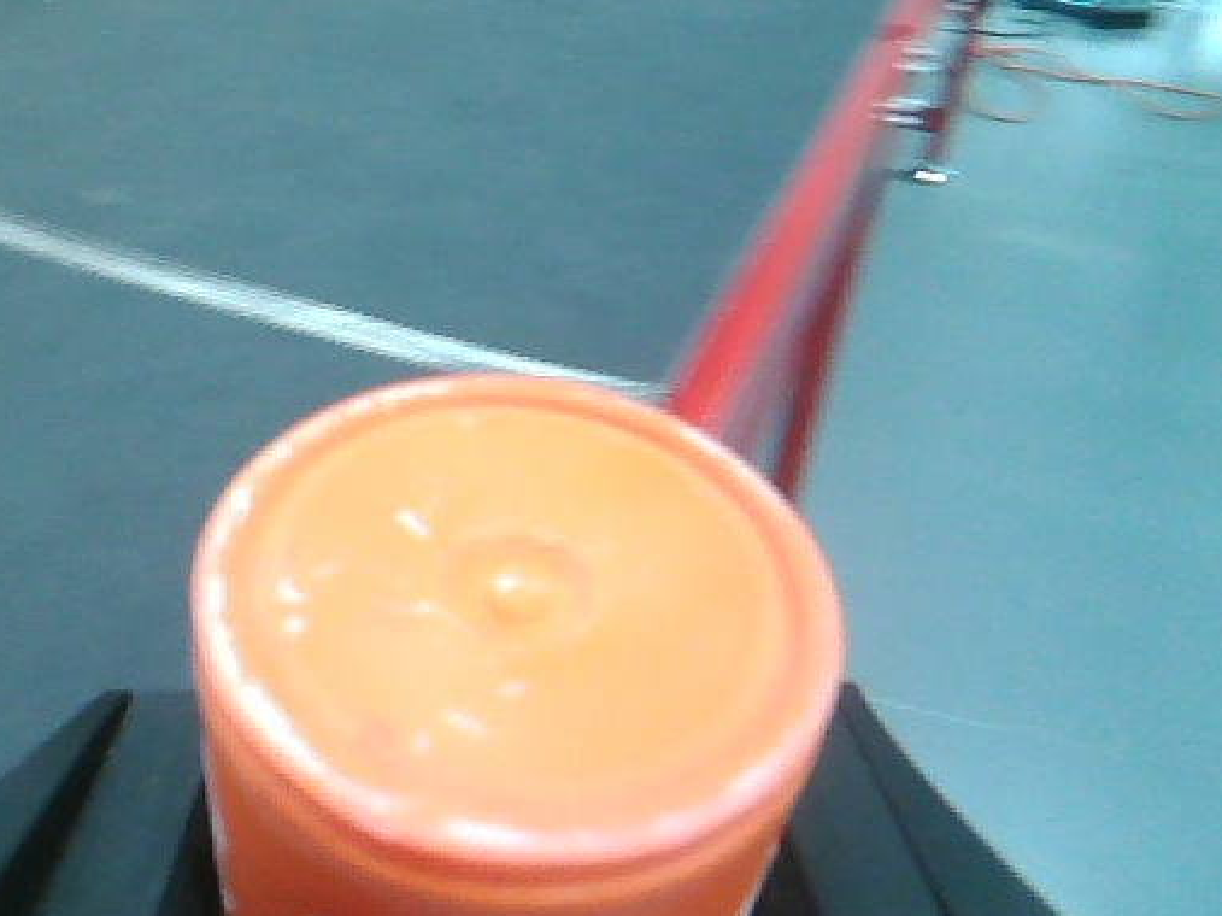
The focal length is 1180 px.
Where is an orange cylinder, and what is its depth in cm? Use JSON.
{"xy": [519, 623], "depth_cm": 9.2}
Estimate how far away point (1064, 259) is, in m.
2.381
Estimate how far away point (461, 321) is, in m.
0.756
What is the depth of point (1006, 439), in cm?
196.1
